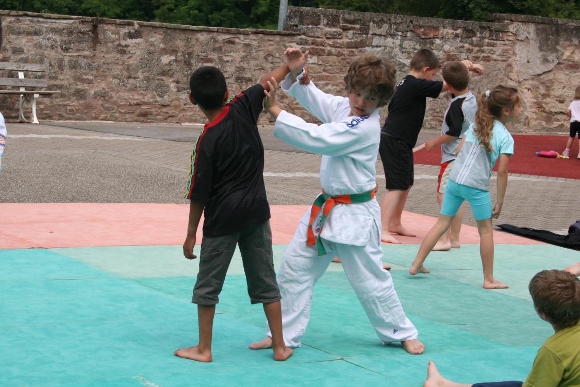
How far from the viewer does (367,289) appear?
4107mm

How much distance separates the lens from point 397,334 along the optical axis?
4191 millimetres

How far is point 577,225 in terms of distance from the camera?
8.02 metres

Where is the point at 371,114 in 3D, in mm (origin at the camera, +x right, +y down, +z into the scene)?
(423, -409, 4106)

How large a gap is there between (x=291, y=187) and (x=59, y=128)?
21.4 feet

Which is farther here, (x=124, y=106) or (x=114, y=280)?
(x=124, y=106)

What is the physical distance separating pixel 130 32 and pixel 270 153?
192 inches

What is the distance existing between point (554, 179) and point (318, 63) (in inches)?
278

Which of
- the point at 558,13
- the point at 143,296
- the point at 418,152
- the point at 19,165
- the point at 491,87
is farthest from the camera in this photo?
the point at 558,13

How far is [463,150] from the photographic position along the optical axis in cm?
586

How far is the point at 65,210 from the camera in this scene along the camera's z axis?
764 centimetres

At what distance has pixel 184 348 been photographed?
392cm

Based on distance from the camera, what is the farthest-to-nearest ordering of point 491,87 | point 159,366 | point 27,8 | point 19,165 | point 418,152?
point 27,8, point 491,87, point 418,152, point 19,165, point 159,366

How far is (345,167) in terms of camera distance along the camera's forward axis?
4075 millimetres

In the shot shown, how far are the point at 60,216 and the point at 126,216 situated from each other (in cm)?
63

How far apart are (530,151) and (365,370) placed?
1405 cm

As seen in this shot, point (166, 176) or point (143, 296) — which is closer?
point (143, 296)

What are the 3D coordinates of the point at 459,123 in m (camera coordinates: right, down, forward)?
(1.53, -0.64, 7.16)

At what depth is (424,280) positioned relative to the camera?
234 inches

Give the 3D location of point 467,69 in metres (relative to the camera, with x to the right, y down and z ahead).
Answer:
(1.52, -1.05, 6.75)

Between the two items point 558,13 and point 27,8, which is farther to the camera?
point 27,8

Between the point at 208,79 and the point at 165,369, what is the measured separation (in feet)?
4.46

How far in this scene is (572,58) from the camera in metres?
20.7
